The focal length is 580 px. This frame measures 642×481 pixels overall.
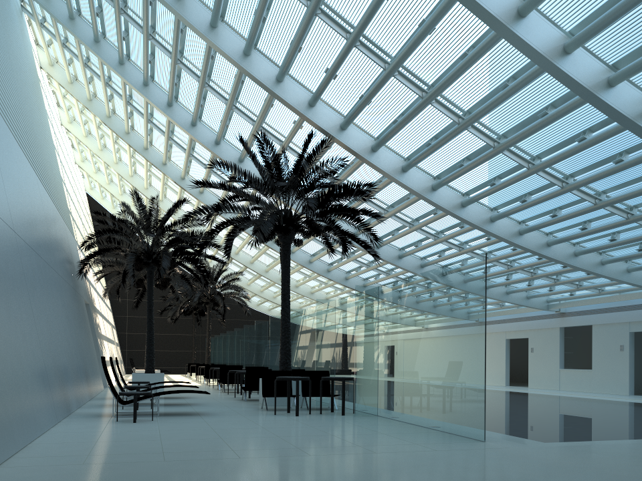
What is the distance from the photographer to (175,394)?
17.9 meters

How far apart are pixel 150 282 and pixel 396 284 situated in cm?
1096

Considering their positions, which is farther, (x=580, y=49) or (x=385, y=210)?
(x=385, y=210)

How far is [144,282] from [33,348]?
16.3 metres

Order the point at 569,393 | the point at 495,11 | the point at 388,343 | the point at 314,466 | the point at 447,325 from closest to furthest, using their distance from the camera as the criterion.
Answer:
the point at 314,466 < the point at 447,325 < the point at 495,11 < the point at 388,343 < the point at 569,393

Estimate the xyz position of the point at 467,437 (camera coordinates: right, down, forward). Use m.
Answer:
(2.15, 2.85, 8.13)

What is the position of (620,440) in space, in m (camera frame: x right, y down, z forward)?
(4.49, 2.96, 8.31)

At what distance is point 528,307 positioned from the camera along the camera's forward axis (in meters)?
23.5

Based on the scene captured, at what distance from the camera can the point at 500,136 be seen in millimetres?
13341

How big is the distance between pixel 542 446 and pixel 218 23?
39.5ft

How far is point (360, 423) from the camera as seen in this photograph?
9893mm

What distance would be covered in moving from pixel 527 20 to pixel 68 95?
24617 millimetres

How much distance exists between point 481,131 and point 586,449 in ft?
25.6

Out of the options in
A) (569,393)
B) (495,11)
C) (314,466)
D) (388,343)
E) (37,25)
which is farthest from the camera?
(37,25)

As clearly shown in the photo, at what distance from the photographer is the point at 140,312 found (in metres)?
42.6

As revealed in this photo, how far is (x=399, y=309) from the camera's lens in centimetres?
1086

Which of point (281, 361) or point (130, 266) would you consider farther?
point (130, 266)

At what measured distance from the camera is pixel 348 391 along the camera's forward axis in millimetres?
13165

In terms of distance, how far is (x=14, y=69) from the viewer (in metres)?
15.9

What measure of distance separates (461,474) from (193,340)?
3665 cm

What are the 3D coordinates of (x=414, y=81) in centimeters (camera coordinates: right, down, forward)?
(193, -320, 1285)

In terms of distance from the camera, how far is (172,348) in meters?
42.8

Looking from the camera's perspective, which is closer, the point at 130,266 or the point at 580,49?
the point at 580,49
